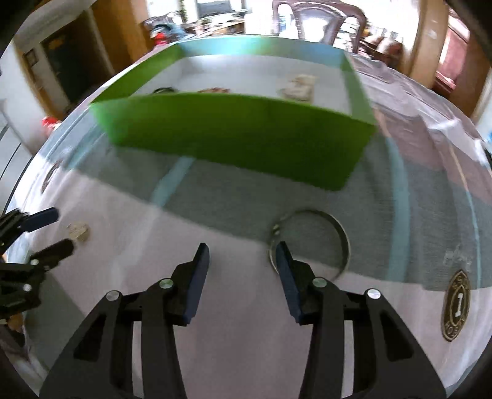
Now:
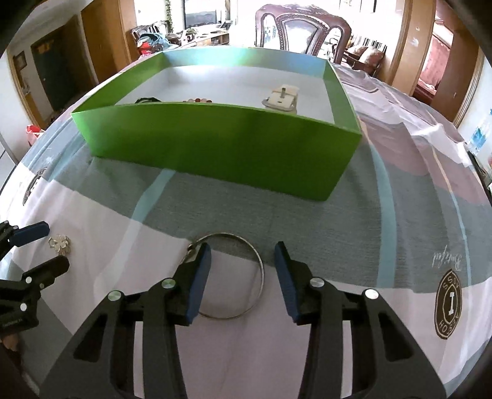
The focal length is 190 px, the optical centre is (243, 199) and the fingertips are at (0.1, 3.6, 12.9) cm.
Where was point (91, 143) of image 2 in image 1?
[109, 133]
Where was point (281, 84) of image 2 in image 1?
[297, 74]
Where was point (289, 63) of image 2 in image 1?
[305, 53]
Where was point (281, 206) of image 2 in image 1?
[296, 194]
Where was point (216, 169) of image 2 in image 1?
[234, 157]
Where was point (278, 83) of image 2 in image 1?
[294, 72]
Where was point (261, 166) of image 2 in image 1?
[277, 155]
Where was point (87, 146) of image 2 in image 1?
[105, 136]
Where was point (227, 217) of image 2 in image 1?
[243, 204]
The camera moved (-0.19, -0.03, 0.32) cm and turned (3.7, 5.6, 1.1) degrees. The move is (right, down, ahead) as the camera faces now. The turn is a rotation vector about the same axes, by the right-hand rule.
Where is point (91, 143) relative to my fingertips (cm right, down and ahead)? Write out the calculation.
Match in image 1: (109, 133)
Lens distortion: too large to triangulate
Depth by eye: about 16.3 cm
Right of the camera: about -17.9 cm
Down from the camera: about -6.6 cm
Offset = (right, down, depth) - fingertips = (-17.9, -6.6, 16.3) - (0.1, 3.6, 12.9) = (-18.0, -10.2, 3.4) cm
If I closed now, would that point be between the fingertips? no
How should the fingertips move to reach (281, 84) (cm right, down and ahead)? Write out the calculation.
Match in image 1: (297, 74)
Lens distortion: too large to triangulate
Depth by eye: about 24.8 cm
Right of the camera: about 5.8 cm
Down from the camera: about -17.6 cm
Offset = (right, down, depth) - fingertips = (5.8, -17.6, 24.8) - (0.1, 3.6, 12.9) = (5.7, -21.2, 11.9) cm
If I closed now, would that point be between the fingertips? no
